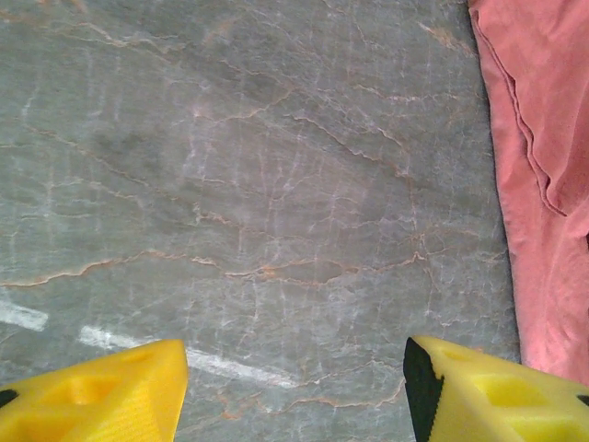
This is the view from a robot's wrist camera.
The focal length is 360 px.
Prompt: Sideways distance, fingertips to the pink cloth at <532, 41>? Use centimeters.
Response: 19.2 to the right

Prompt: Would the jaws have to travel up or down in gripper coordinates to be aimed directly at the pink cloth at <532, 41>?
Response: up

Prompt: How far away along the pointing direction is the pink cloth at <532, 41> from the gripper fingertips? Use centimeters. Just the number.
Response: 26.1

